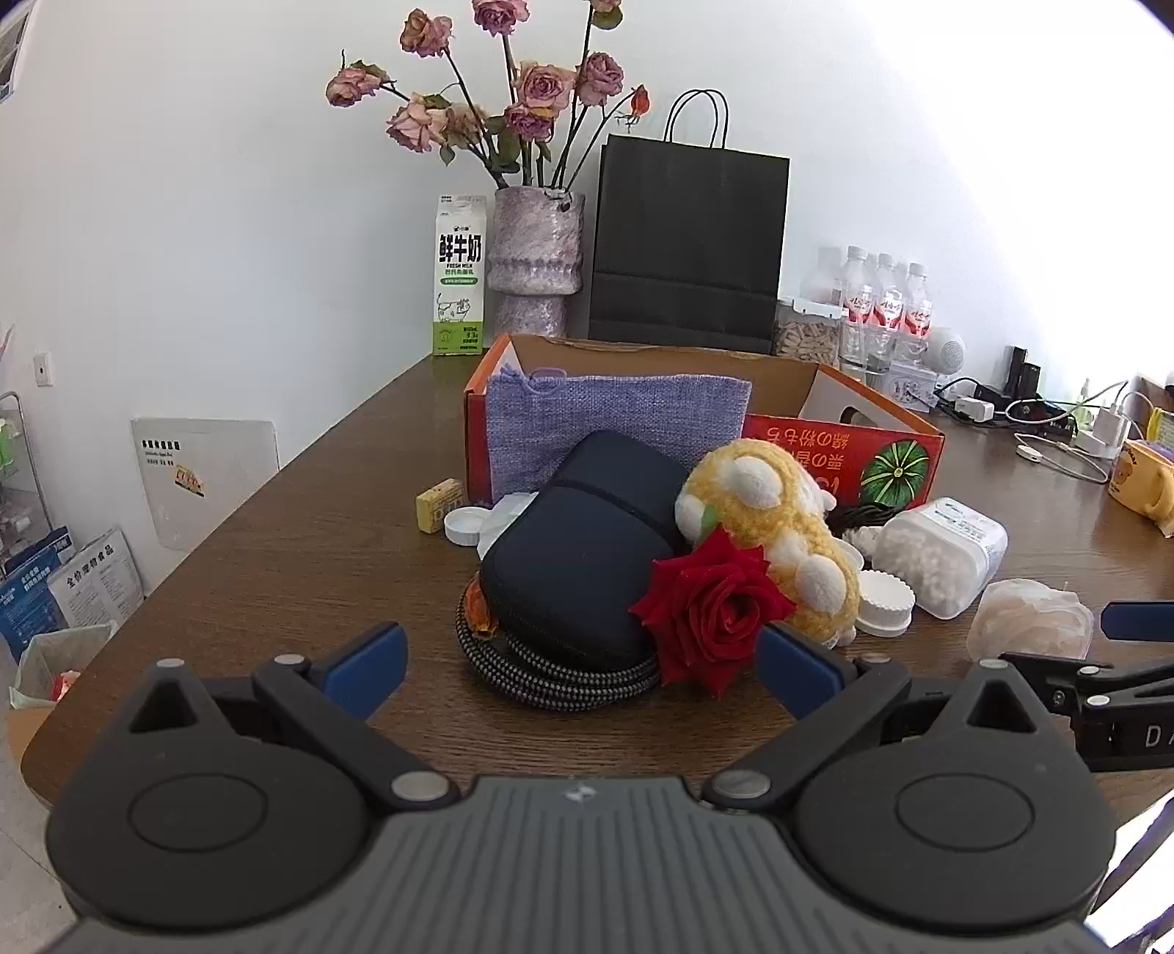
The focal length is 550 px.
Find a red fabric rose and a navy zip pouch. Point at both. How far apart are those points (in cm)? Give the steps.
Red fabric rose: at (712, 610), depth ≈ 18.1 cm
Navy zip pouch: at (580, 544), depth ≈ 21.6 cm
Gap across the image ≈ 4.9 cm
Depth gap = 21.6 - 18.1 = 3.5 cm
Straight-line distance = sqrt(gap across the image^2 + depth gap^2) = sqrt(4.9^2 + 3.5^2) = 6.0 cm
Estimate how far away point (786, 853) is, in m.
0.045
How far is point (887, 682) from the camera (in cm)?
8.1
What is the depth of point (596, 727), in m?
0.189
